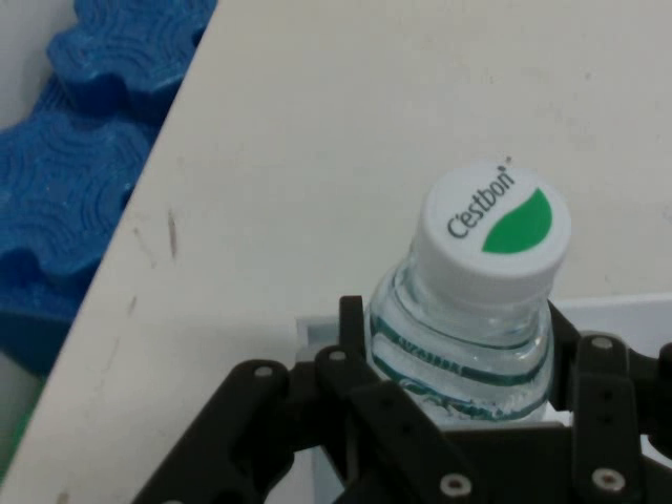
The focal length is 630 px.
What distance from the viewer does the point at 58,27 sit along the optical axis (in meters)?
0.529

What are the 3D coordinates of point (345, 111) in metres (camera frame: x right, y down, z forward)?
(0.006, -0.092, 0.416)

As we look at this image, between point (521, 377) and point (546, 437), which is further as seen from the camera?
point (521, 377)

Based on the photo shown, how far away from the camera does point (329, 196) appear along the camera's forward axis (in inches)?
14.98

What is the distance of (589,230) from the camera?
0.364 metres

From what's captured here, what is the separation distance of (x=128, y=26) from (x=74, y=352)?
0.288 m

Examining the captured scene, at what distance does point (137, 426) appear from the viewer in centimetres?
31.1

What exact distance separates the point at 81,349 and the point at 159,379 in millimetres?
46

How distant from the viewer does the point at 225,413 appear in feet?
0.414

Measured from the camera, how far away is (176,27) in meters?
0.502

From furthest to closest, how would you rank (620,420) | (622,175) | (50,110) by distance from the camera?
1. (50,110)
2. (622,175)
3. (620,420)

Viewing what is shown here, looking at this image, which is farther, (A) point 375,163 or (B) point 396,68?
(B) point 396,68

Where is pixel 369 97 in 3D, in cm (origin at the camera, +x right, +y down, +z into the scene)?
(2.2, -10.3, 42.3)

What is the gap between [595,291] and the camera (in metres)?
0.345

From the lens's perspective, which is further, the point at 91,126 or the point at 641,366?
the point at 91,126

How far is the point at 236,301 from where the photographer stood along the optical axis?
34.5 cm

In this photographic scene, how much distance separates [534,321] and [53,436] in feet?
0.827

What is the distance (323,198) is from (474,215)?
0.794 feet

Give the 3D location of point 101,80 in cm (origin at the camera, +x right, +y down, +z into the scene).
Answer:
(-17.6, -12.8, 48.0)

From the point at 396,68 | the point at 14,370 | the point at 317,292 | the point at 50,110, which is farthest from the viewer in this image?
the point at 14,370

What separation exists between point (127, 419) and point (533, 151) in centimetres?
27.8

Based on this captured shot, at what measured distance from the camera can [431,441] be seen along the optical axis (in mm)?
105

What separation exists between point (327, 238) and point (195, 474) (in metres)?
0.262
